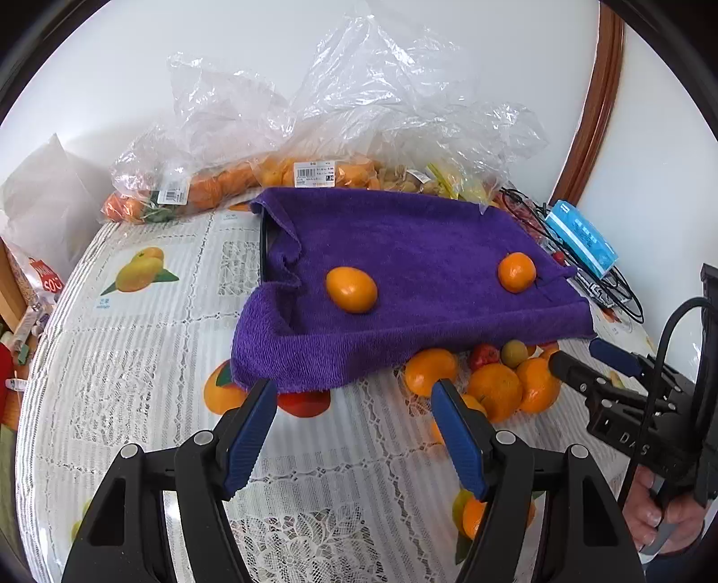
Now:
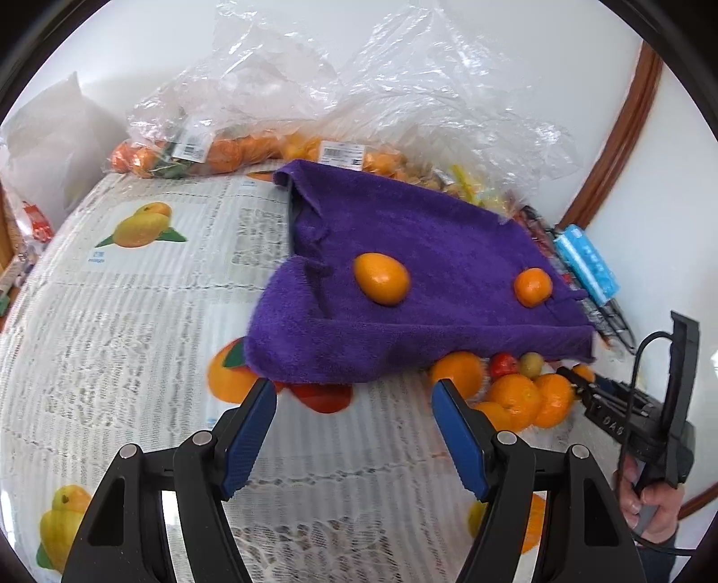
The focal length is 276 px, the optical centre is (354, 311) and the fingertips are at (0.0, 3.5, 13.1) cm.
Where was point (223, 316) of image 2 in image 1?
[213, 343]
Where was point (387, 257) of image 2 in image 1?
[352, 269]
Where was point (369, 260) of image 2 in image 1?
[337, 274]
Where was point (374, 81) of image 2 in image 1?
[323, 101]
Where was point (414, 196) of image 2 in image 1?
[388, 201]
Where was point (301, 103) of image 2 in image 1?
[261, 136]
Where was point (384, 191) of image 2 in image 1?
[356, 203]
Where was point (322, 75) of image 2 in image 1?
[275, 105]
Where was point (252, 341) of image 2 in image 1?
[236, 361]
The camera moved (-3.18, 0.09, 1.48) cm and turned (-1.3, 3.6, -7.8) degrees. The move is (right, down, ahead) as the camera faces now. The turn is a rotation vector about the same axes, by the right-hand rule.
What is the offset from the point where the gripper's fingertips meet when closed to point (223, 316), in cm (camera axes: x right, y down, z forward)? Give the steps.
Same point in image 1: (213, 343)
Lens distortion: too large to triangulate
Depth by eye ≈ 15.5 cm
Right of the camera ≈ -8.0 cm
Down from the camera ≈ 0.3 cm
From the fingertips = (right, down, depth) − fingertips = (-8.0, 0.3, 15.5) − (0.0, 3.5, 13.1) = (-8.0, -3.2, 2.4) cm
Between the fingers? no
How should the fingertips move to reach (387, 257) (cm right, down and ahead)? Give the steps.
Same point in image 1: (352, 269)
Lens distortion: small
With the camera's turn undone = (352, 269) rotated by (1.3, -3.6, 7.8) degrees = (341, 261)
Parallax in x = 341 − 387 = -46 px
Pixels from centre = 341 − 354 = -13 px
Depth = (focal length × move right − pixels from centre × move ahead) / parallax = (276 × (-3.18) − (-13) × 1.48) / (-46) = (-877.68 − (-19.24)) / (-46) = -858.44 / (-46) = 18.7 cm
Right of the camera = (x − centre x) × depth / focal length = (387 − 354) × 18.7 / 276 = 2.2 cm
Down from the camera = (y − centre y) × depth / focal length = (257 − 311) × 18.7 / 276 = -3.7 cm
From the fingertips = (right, down, depth) − fingertips = (2.2, -3.7, 18.7) − (0.0, 3.5, 13.1) = (2.2, -7.2, 5.6) cm
Between the fingers? no
